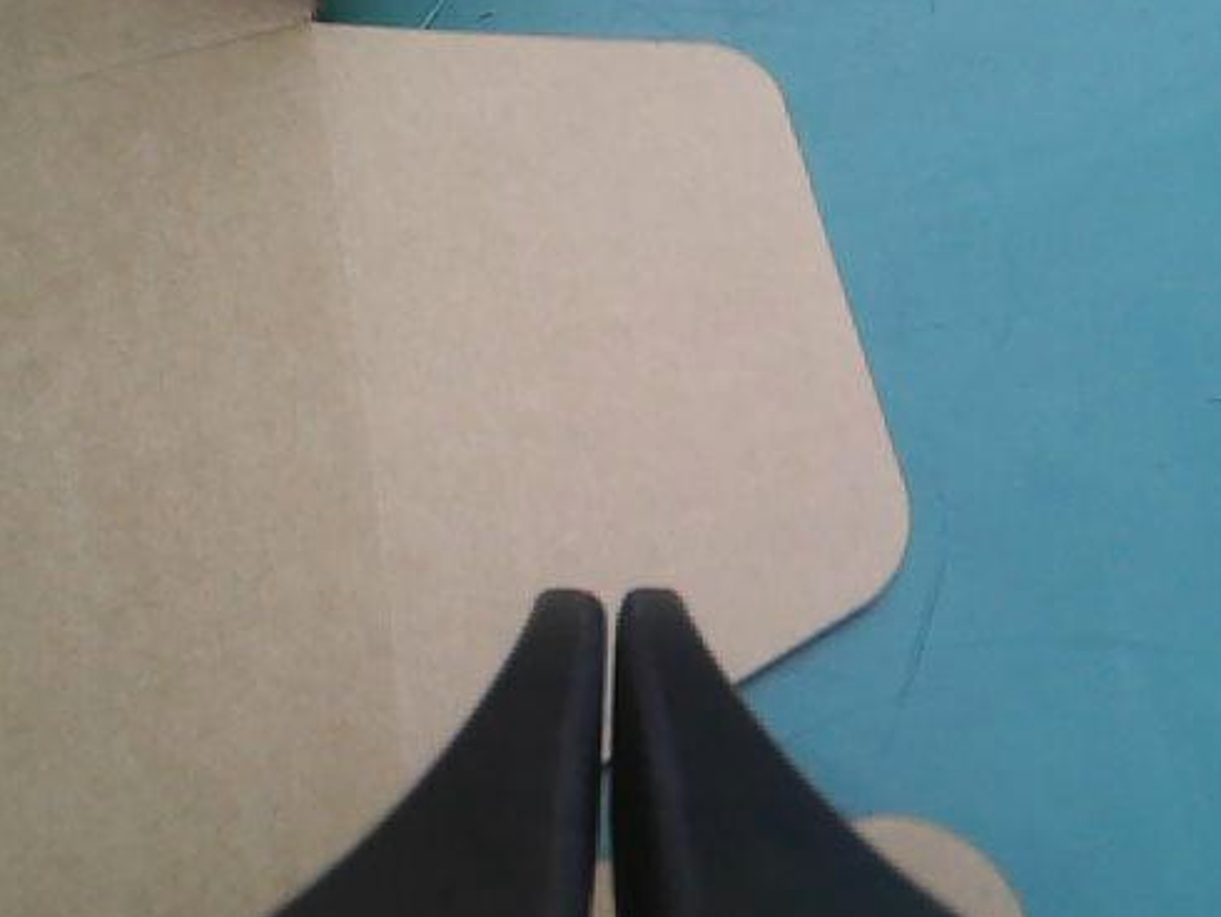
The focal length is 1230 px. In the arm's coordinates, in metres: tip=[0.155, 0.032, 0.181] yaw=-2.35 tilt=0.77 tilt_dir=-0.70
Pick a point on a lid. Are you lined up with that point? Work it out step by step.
Lid: at (621, 312)
Going straight down, the gripper lands at: (642, 768)
Offset right in the image ≈ -0.004 m
Offset up in the image ≈ 0.086 m
Image right, in the arm's axes = (cos(yaw), sin(yaw)) = (cos(-2.35), sin(-2.35)) = (-0.703, -0.711)
Image up, in the arm's axes = (-sin(yaw), cos(yaw)) = (0.711, -0.703)
Move = offset right × image right + offset up × image up = -0.004 × (-0.703, -0.711) + 0.086 × (0.711, -0.703) = (0.064, -0.058) m
Target = tip + move = (0.155, 0.032) + (0.064, -0.058) = (0.219, -0.026) m
Distance to move = √(0.064² + (-0.058)²) = 0.086 m
Lined up (within 0.02 m)? 0.086 ≥ 0.02, so no
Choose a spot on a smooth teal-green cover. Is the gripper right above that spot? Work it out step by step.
Smooth teal-green cover: at (1120, 188)
Going straight down, the gripper lands at: (642, 768)
Offset right in the image ≈ 0.098 m
Offset up in the image ≈ 0.115 m
Image right, in the arm's axes = (cos(yaw), sin(yaw)) = (cos(-2.35), sin(-2.35)) = (-0.703, -0.711)
Image up, in the arm's axes = (-sin(yaw), cos(yaw)) = (0.711, -0.703)
Move = offset right × image right + offset up × image up = 0.098 × (-0.703, -0.711) + 0.115 × (0.711, -0.703) = (0.013, -0.151) m
Target = tip + move = (0.155, 0.032) + (0.013, -0.151) = (0.168, -0.119) m
Distance to move = √(0.013² + (-0.151)²) = 0.152 m
Lined up (within 0.02 m)? 0.152 ≥ 0.02, so no
